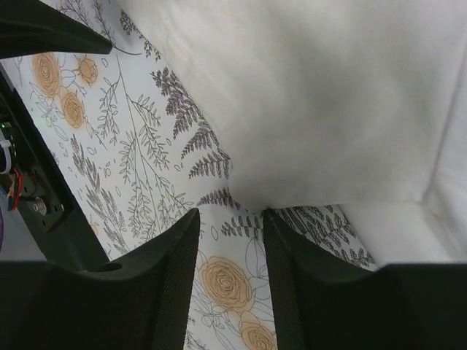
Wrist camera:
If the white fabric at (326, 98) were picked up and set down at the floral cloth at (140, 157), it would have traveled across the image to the left.
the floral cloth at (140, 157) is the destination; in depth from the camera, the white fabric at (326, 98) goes farther
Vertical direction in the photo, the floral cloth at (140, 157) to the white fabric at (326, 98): up.
